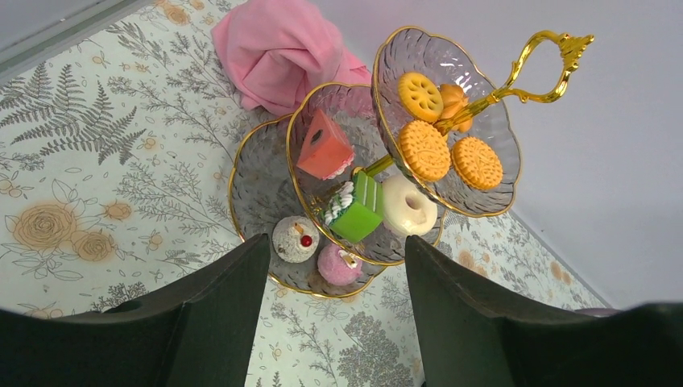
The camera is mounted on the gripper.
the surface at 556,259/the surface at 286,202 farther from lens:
The surface at 556,259.
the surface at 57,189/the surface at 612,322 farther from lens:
The surface at 57,189.
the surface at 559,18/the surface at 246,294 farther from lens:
The surface at 559,18.
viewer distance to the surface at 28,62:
13.4 inches.
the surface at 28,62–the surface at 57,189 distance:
5.4 inches.
